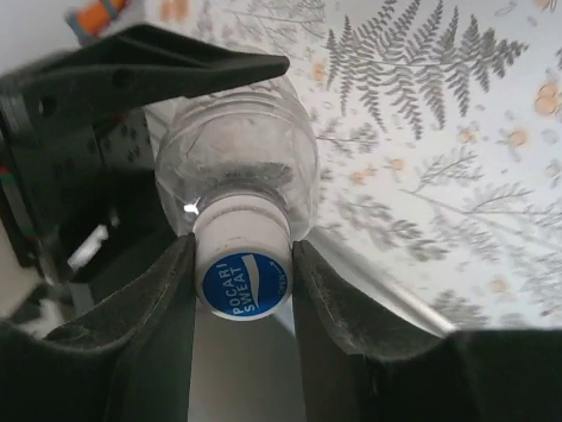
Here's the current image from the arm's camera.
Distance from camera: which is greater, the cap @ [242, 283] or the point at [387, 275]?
point at [387, 275]
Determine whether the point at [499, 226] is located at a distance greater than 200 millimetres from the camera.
yes
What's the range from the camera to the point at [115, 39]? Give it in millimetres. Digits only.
200
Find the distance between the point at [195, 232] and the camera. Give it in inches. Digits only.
5.7
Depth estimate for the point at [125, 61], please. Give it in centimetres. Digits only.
20.1
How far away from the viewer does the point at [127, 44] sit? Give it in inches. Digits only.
7.9
